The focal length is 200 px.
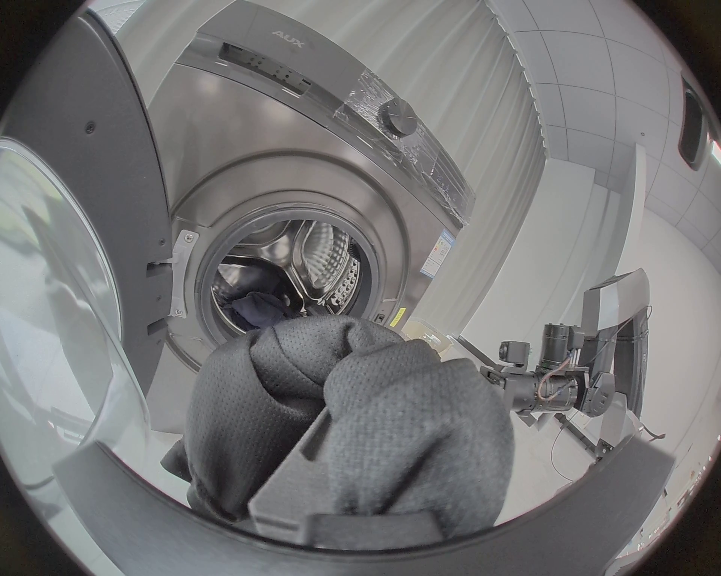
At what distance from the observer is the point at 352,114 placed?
0.20 meters

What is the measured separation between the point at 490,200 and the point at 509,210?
493 millimetres

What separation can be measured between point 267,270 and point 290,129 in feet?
1.45

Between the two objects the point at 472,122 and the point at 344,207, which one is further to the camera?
the point at 472,122

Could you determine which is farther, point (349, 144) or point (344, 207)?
point (344, 207)

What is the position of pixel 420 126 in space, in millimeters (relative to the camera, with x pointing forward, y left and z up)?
(254, -97, 264)

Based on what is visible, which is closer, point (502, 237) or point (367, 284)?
point (367, 284)

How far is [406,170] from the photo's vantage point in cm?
27.8

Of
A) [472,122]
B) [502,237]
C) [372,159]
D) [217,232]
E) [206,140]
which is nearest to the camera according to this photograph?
[206,140]

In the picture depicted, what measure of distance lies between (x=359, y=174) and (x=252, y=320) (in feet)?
1.37

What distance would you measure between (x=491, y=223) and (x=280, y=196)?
184.5cm

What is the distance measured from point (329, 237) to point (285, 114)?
441mm

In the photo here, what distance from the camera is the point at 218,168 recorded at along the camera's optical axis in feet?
0.55

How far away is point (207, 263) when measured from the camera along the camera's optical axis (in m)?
0.21

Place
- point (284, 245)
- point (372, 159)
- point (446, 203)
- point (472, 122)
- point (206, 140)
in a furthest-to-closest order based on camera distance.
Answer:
point (472, 122) → point (284, 245) → point (446, 203) → point (372, 159) → point (206, 140)

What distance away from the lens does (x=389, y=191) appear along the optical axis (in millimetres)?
286

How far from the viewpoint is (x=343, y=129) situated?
0.679 ft

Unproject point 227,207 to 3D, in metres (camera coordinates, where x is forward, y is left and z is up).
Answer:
(0.201, 0.164, 0.098)

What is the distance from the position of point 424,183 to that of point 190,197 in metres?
0.34

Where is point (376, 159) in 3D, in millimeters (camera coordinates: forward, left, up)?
(249, -22, 183)

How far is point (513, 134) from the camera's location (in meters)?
1.10

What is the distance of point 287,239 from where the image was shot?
517mm

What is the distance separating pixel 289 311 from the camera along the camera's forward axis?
1.801 feet
